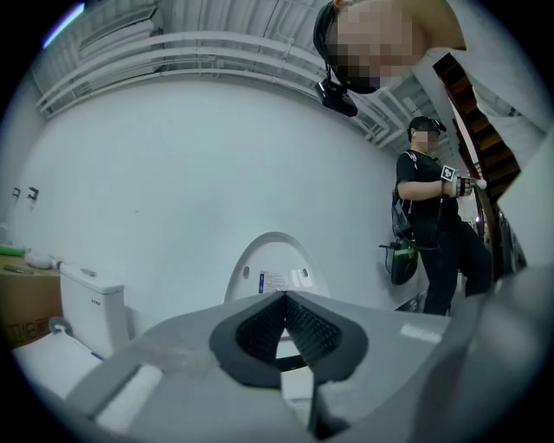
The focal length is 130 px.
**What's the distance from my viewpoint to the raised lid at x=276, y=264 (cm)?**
54.8 cm

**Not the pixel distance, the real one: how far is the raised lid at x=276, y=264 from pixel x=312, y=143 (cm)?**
95.8 cm

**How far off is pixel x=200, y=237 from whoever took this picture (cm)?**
52.0 cm

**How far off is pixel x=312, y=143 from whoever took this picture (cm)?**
93.6 cm

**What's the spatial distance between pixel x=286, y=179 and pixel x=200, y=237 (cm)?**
55.3 cm

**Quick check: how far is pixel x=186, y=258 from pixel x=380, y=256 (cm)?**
127.3 cm

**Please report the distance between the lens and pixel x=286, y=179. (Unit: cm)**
74.7 cm

